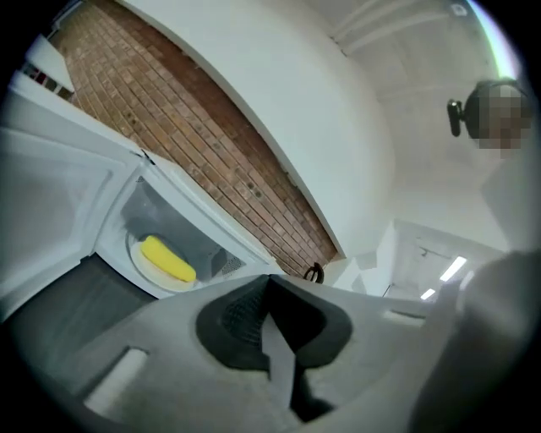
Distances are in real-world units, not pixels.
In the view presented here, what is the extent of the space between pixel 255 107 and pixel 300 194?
595 millimetres

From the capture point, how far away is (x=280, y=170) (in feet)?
2.490

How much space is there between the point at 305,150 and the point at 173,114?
2.395 ft

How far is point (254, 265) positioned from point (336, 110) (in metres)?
1.088

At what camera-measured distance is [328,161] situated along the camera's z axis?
0.767 meters

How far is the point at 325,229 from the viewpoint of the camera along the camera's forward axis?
1.029 metres

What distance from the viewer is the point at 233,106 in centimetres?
54.5

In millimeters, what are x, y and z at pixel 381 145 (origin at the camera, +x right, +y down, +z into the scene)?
(1253, -795, 1061)

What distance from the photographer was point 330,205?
0.876 m

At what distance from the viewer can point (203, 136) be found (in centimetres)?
53.5

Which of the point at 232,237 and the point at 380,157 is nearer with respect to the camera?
the point at 232,237

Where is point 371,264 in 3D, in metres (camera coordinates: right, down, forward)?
(1.183, 0.577, 1.215)

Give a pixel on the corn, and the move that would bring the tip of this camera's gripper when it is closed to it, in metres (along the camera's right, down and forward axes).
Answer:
[168, 259], offset (-0.245, 0.049, 0.132)

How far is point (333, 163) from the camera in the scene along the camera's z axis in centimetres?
79.2

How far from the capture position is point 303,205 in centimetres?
90.6

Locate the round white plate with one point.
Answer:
[144, 269]

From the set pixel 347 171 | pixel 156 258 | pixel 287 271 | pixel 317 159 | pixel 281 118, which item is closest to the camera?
pixel 156 258

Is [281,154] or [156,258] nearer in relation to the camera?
[156,258]

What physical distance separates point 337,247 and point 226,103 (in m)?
1.409
